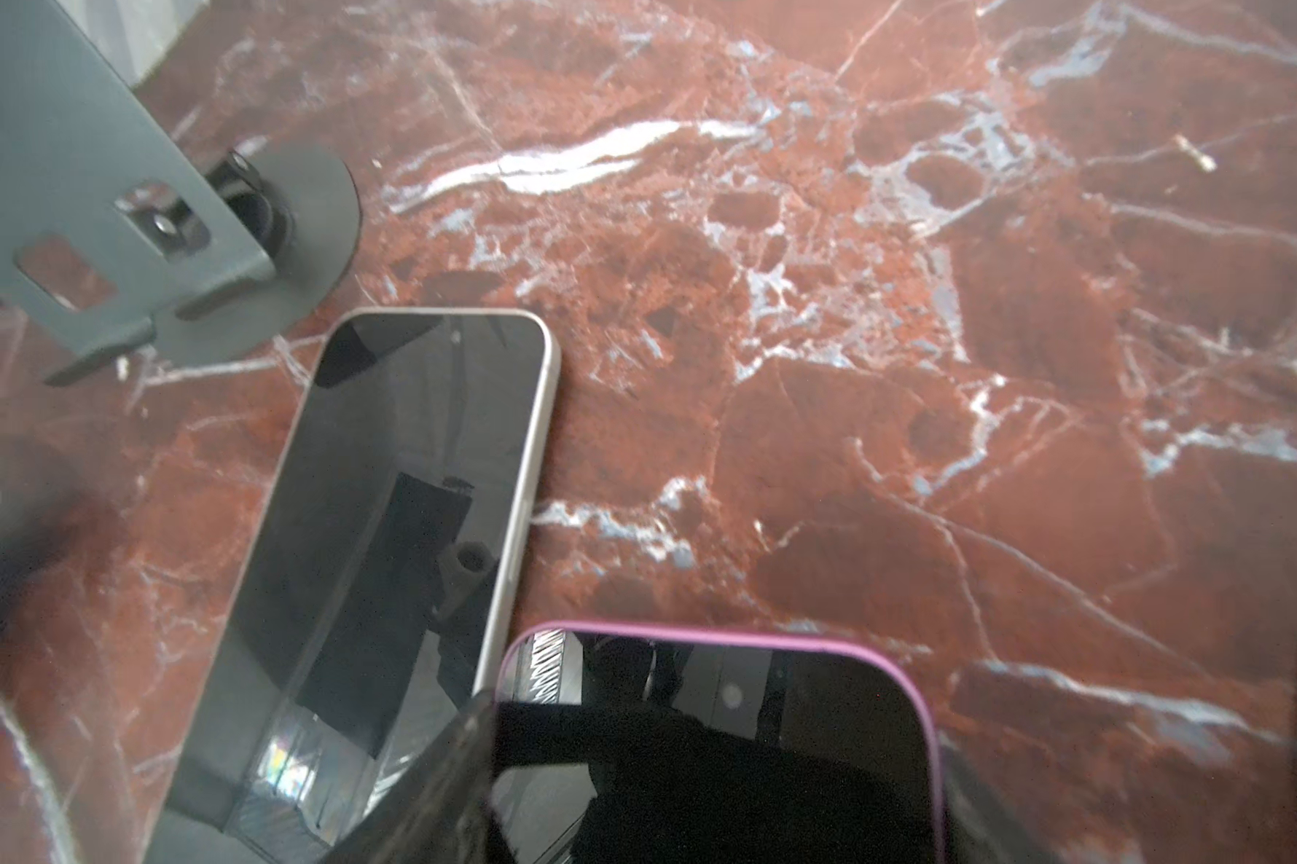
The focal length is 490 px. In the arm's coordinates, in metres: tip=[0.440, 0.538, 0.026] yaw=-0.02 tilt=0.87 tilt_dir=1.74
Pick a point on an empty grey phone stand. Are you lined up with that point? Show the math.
Empty grey phone stand: at (99, 216)
Where the gripper would land if lowered vertically: (686, 705)
Gap right in the image: about -0.137 m
Gap up in the image: about 0.104 m
Image right, in the arm's axes = (cos(yaw), sin(yaw)) = (cos(-0.02), sin(-0.02)) = (1.000, -0.020)
Image up, in the arm's axes = (-sin(yaw), cos(yaw)) = (0.020, 1.000)
Move = gap right * image right + gap up * image up = -0.137 * (1.000, -0.020) + 0.104 * (0.020, 1.000) = (-0.135, 0.107) m
Goal = tip + move = (0.440, 0.538) + (-0.135, 0.107) = (0.305, 0.645) m
Length of the move = sqrt((-0.135)^2 + 0.107^2) = 0.172 m
Lined up (within 0.02 m)? 0.172 >= 0.02, so no
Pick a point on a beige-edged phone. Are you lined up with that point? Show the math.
Beige-edged phone: at (409, 504)
Where the gripper would land if lowered vertically: (686, 705)
Gap right in the image: about -0.067 m
Gap up in the image: about 0.042 m
Image right, in the arm's axes = (cos(yaw), sin(yaw)) = (cos(-0.02), sin(-0.02)) = (1.000, -0.020)
Image up, in the arm's axes = (-sin(yaw), cos(yaw)) = (0.020, 1.000)
Move = gap right * image right + gap up * image up = -0.067 * (1.000, -0.020) + 0.042 * (0.020, 1.000) = (-0.066, 0.043) m
Goal = tip + move = (0.440, 0.538) + (-0.066, 0.043) = (0.374, 0.581) m
Length of the move = sqrt((-0.066)^2 + 0.043^2) = 0.079 m
Lined up (within 0.02 m)? 0.079 >= 0.02, so no
